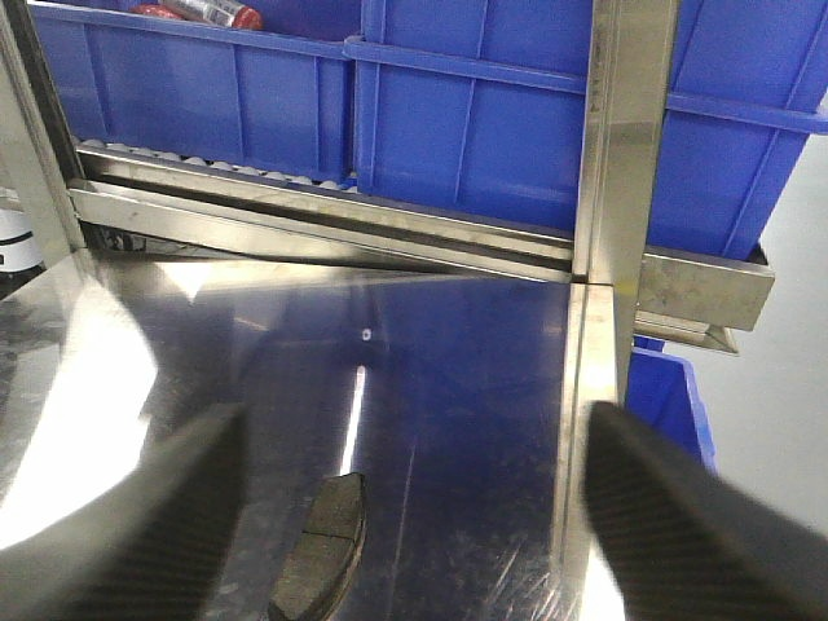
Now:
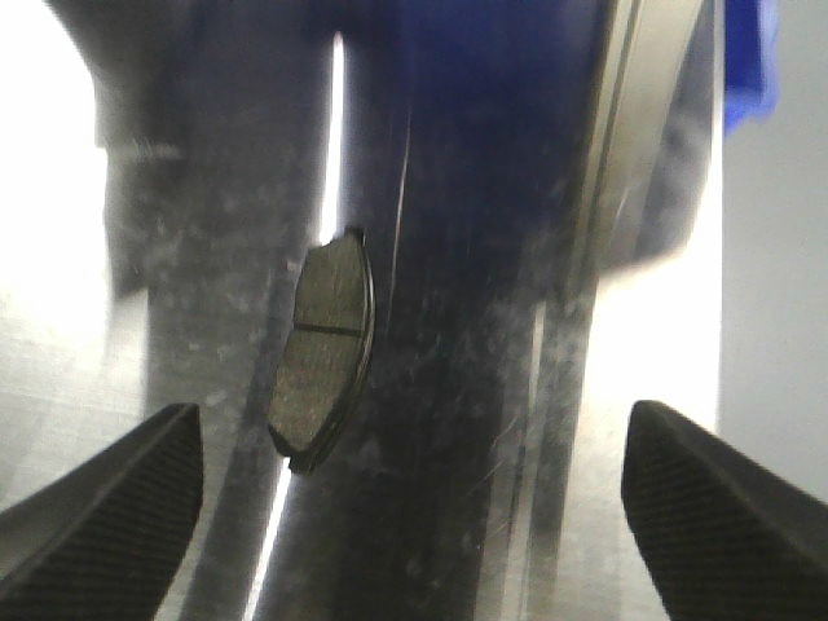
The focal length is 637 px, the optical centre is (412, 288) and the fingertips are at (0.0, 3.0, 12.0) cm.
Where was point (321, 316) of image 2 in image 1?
[325, 525]
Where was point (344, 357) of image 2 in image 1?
[339, 553]
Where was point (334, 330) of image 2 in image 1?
[334, 535]
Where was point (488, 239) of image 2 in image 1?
[455, 489]
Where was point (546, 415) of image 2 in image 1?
[492, 615]
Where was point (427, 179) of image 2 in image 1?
[416, 448]
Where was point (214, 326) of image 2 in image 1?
[239, 536]
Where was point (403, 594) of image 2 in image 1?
out of view
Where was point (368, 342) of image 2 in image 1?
[358, 551]
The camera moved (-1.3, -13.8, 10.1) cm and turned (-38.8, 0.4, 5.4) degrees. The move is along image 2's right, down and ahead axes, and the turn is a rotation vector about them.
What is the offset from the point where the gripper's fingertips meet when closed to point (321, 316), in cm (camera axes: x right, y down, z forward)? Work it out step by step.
In image 1: (325, 525)
Lens distortion: small
Corrected for the turn = (325, 525) rotated by (38.8, -0.4, -5.4) degrees = (323, 84)
Parallax in y = 84 − 316 = -232 px
Pixels from centre = 84 − 288 = -204 px
Depth = (focal length × move down − pixels from centre × move ahead) / parallax = (637 × (-13.8) − (-204) × 10.1) / (-232) = (-8790.6 − (-2060.4)) / (-232) = -6730.2 / (-232) = 29.0 cm
Right of the camera = (x − centre x) × depth / focal length = (321 − 412) × 29.0 / 637 = -4.1 cm
Down from the camera = (y − centre y) × depth / focal length = (316 − 288) × 29.0 / 637 = 1.3 cm
From the fingertips = (right, down, depth) − fingertips = (-4.1, 1.3, 29.0) − (0.0, 3.0, 12.0) = (-4.1, -1.7, 17.0) cm
Would closing now pinch that exact spot? no
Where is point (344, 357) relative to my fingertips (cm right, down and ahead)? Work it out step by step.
In image 1: (339, 553)
Lens distortion: small
Corrected for the turn = (339, 553) rotated by (38.8, -0.4, -5.4) degrees = (341, 109)
Parallax in y = 109 − 357 = -248 px
Pixels from centre = 109 − 288 = -179 px
Depth = (focal length × move down − pixels from centre × move ahead) / parallax = (637 × (-13.8) − (-179) × 10.1) / (-248) = (-8790.6 − (-1807.9)) / (-248) = -6982.7 / (-248) = 28.2 cm
Right of the camera = (x − centre x) × depth / focal length = (344 − 412) × 28.2 / 637 = -3.0 cm
Down from the camera = (y − centre y) × depth / focal length = (357 − 288) × 28.2 / 637 = 3.1 cm
From the fingertips = (right, down, depth) − fingertips = (-3.0, 3.1, 28.2) − (0.0, 3.0, 12.0) = (-3.0, 0.1, 16.2) cm
Would closing now pinch that exact spot? no
